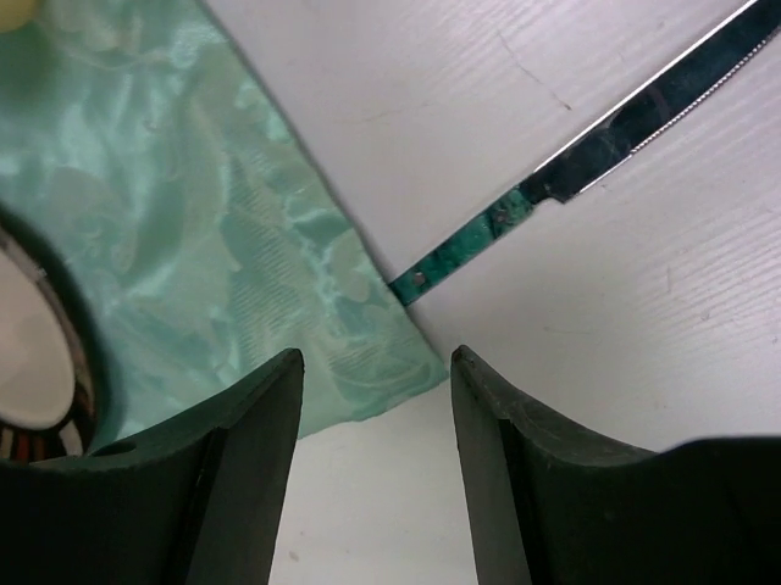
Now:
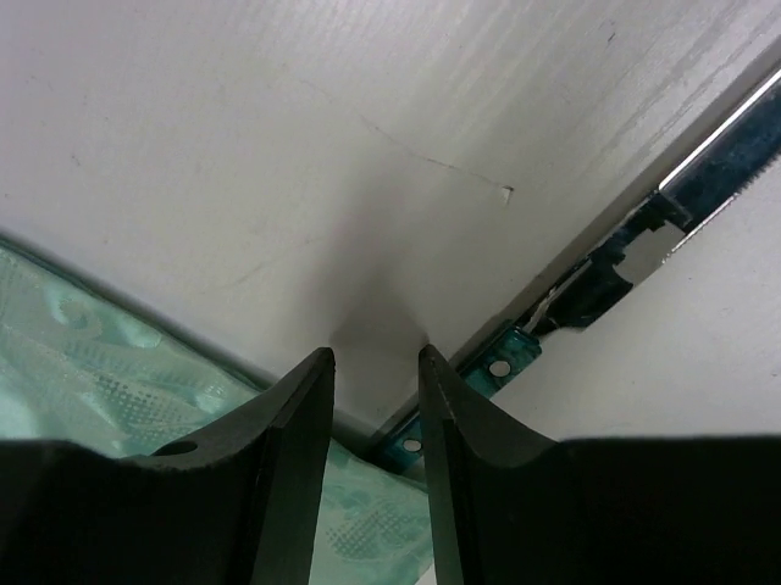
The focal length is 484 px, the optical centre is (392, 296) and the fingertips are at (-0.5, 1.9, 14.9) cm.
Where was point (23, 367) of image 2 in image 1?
[184, 137]
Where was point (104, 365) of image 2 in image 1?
[243, 151]
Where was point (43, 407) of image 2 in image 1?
[176, 174]
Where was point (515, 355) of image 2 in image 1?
[514, 207]
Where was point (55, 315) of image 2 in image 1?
[234, 98]
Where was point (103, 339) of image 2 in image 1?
[252, 127]
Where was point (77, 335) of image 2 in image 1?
[238, 119]
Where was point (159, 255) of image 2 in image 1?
[320, 81]
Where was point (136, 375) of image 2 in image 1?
[258, 168]
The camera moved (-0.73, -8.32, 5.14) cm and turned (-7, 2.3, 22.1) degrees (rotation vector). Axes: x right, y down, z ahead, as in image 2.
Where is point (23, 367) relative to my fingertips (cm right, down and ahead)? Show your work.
Match in image 1: (184, 137)
Lens distortion: small
Without the rotation = (184, 137) rotated by (7, -2.3, -22.1) degrees = (93, 167)
Parallax in y = 167 - 367 = -200 px
Pixels from centre = 167 - 296 = -129 px
Depth = (focal length × move down - pixels from centre × move ahead) / parallax = (484 × (-8.32) - (-129) × 5.14) / (-200) = (-4026.88 - (-663.06)) / (-200) = -3363.82 / (-200) = 16.8 cm
Right of the camera ≈ -13.0 cm
Down from the camera ≈ 2.5 cm
Offset = (right, down, depth) - fingertips = (-13.0, 2.5, 16.8) - (-0.5, 1.9, 14.9) = (-12.5, 0.6, 1.9) cm
If I closed now, would that point be between the fingertips? no
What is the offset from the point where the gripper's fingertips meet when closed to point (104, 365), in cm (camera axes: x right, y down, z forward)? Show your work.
Match in image 1: (243, 151)
Lens distortion: small
Without the rotation = (243, 151) rotated by (7, -2.3, -22.1) degrees = (158, 158)
Parallax in y = 158 - 365 = -207 px
Pixels from centre = 158 - 296 = -138 px
Depth = (focal length × move down - pixels from centre × move ahead) / parallax = (484 × (-8.32) - (-138) × 5.14) / (-207) = (-4026.88 - (-709.32)) / (-207) = -3317.56 / (-207) = 16.0 cm
Right of the camera ≈ -9.7 cm
Down from the camera ≈ 2.3 cm
Offset = (right, down, depth) - fingertips = (-9.7, 2.3, 16.0) - (-0.5, 1.9, 14.9) = (-9.2, 0.4, 1.1) cm
If I closed now, would that point be between the fingertips? no
